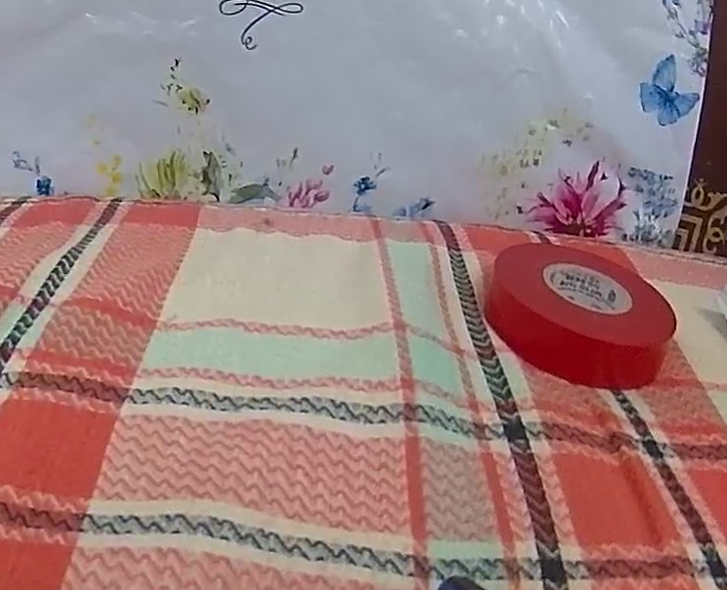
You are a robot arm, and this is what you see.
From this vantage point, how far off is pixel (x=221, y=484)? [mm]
About 159 millimetres
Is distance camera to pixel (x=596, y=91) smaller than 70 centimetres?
Yes
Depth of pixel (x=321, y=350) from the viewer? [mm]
About 215 millimetres
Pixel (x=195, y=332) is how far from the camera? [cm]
About 21.4 centimetres
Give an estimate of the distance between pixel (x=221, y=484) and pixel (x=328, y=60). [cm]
About 21.9 centimetres
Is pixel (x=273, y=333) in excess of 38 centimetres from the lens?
No
